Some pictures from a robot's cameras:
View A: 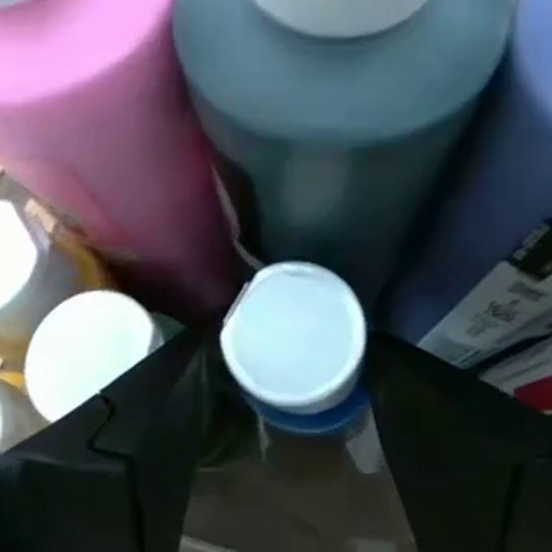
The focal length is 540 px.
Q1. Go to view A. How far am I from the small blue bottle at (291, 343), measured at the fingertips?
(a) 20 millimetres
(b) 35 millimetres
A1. a

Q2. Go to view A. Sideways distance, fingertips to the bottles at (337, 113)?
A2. 3 millimetres right

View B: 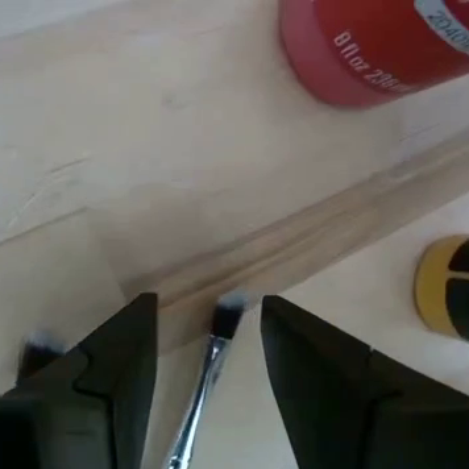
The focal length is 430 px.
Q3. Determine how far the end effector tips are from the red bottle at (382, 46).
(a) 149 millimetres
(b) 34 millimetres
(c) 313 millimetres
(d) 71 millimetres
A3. d

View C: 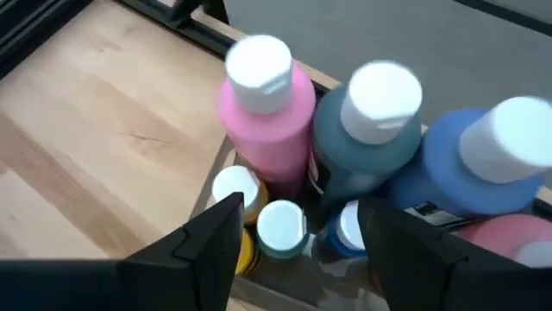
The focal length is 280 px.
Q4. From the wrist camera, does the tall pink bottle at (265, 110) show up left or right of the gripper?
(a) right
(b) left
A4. b

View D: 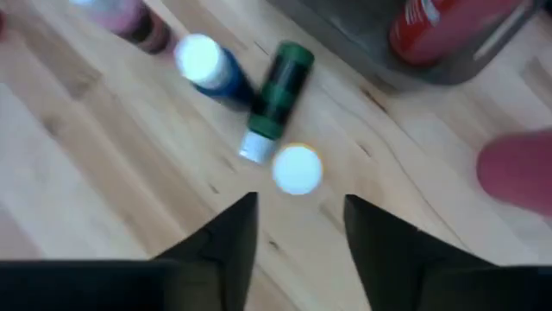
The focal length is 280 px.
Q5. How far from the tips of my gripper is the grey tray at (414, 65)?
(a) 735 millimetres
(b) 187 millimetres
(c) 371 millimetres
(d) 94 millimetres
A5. b

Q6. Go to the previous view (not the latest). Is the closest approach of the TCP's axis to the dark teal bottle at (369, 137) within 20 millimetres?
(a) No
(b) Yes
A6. a

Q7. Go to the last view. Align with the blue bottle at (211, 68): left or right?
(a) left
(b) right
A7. a

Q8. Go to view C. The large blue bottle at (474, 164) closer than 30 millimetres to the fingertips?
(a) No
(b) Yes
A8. a

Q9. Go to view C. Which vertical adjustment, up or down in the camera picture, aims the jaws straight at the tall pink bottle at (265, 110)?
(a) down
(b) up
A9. b

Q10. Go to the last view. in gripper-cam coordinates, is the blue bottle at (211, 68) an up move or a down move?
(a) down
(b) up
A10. b

